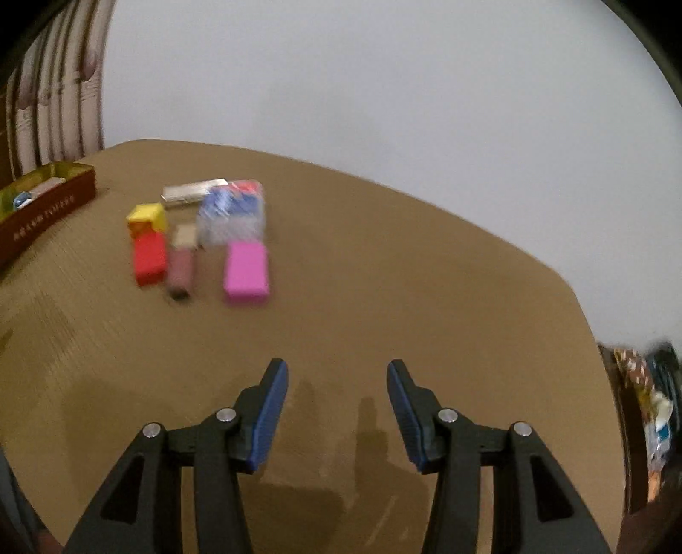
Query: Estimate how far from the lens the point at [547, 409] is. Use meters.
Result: 0.162 meters
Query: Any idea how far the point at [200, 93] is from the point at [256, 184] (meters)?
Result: 0.453 meters
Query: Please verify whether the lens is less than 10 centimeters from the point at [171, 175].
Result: no
